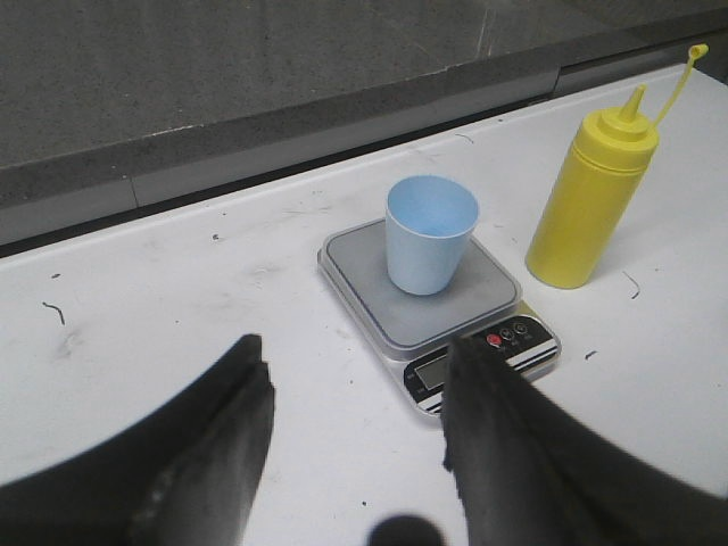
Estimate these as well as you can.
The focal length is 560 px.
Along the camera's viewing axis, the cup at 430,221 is 48.3 centimetres out.
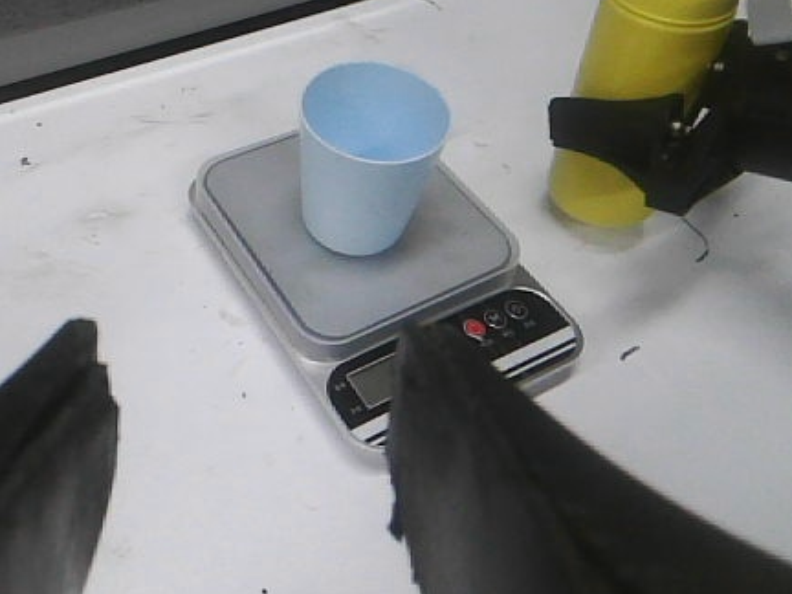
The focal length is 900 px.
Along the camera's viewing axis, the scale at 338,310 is 45.4 centimetres out.
